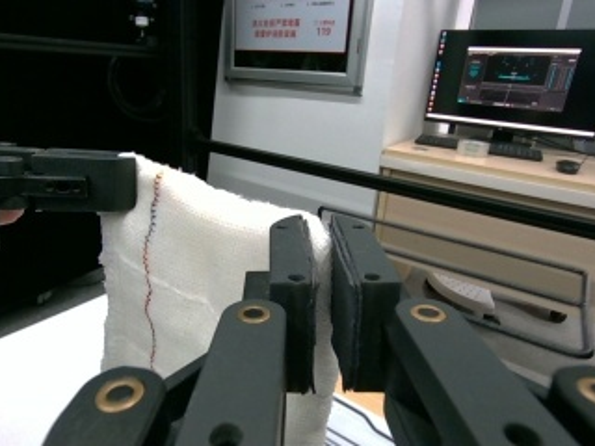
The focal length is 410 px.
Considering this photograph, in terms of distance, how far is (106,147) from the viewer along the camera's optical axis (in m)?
1.480

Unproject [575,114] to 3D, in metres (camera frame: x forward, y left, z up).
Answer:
(1.452, -0.978, 0.384)

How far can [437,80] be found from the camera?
5.530ft

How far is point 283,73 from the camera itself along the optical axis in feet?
5.115

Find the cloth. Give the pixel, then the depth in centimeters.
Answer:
(207, 261), 16.0 centimeters

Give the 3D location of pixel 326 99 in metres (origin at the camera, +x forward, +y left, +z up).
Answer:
(1.506, -0.106, 0.460)

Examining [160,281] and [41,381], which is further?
[41,381]

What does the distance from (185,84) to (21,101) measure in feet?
1.749

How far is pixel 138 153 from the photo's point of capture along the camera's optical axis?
5.245ft

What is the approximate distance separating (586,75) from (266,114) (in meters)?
1.147

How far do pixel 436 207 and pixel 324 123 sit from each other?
1.673 feet

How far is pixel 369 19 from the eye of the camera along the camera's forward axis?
134.0 centimetres

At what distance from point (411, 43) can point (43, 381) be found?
1449 mm

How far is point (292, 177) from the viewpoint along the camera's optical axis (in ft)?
5.571

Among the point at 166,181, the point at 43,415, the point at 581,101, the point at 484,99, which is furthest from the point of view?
the point at 484,99

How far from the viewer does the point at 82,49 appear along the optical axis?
49.15 inches

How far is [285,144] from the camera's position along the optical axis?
5.437 feet

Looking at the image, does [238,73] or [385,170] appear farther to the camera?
[238,73]

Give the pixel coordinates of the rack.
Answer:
(542,270)
